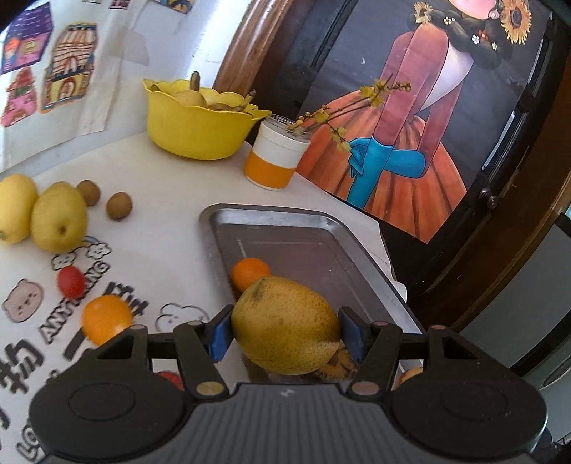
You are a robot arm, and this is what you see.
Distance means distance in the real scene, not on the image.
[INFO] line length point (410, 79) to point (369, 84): 12 cm
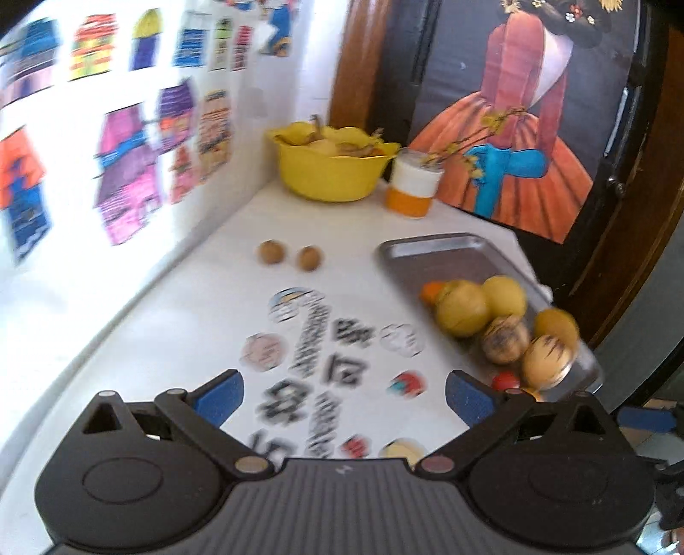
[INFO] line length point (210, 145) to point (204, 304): 18 cm
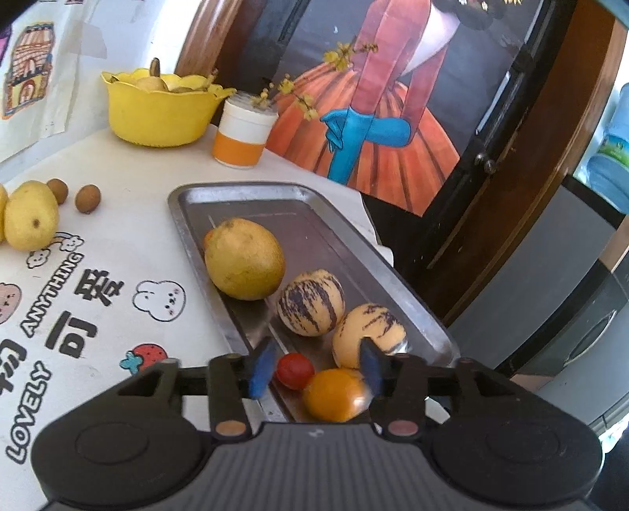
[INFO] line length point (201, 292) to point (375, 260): 19 cm
